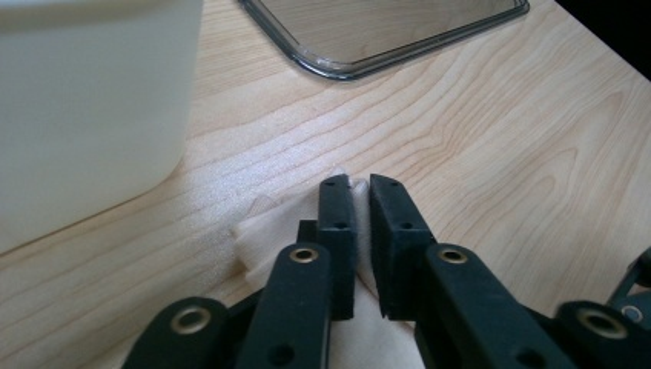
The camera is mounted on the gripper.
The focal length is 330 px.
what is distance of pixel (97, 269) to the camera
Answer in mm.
That's 98 millimeters.
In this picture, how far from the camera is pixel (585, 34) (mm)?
361 millimeters.
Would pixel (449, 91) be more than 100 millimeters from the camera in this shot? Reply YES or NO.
YES
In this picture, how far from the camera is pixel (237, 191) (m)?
About 0.126 meters from the camera.
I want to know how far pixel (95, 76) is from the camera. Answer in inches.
2.4 inches, roughly.
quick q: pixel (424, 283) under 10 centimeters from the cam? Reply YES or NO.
YES
